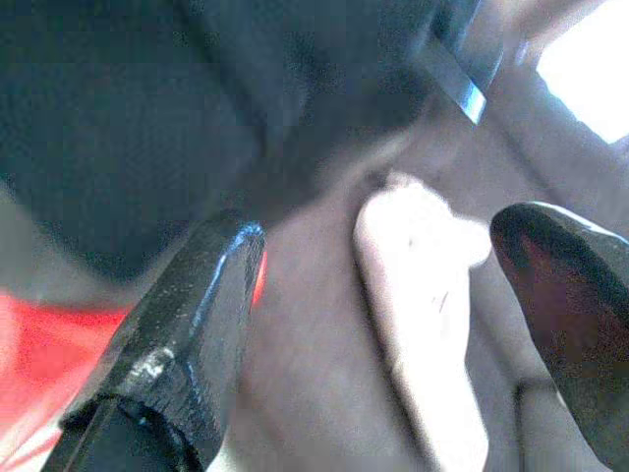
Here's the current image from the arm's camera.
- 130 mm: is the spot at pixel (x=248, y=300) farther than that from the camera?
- nope
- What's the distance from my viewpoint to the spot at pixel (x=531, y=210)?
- The depth is 8.9 cm.
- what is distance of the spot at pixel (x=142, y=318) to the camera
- 6.2 cm or so.
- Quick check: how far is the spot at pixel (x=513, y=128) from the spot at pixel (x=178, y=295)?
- ~98.3 cm
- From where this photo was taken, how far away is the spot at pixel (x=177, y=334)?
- It's 5.8 cm away.
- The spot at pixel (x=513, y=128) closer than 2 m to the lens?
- yep
